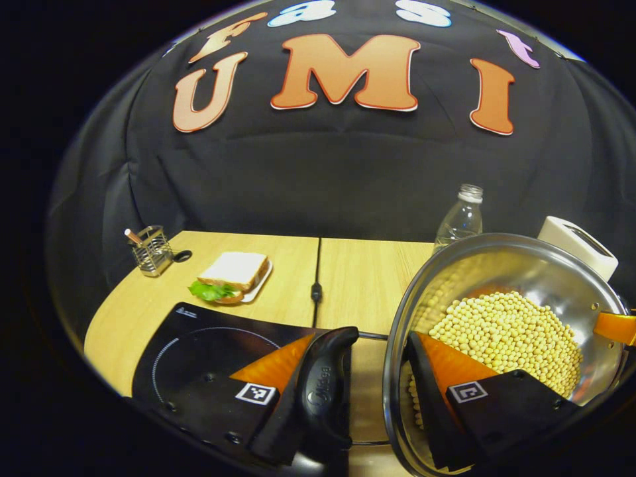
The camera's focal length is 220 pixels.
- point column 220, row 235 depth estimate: 69 cm
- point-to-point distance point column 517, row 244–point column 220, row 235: 78 cm
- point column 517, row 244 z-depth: 15 cm
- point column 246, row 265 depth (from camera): 45 cm
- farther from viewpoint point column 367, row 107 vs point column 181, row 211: point column 181, row 211
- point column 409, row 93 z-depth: 40 cm
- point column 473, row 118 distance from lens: 38 cm
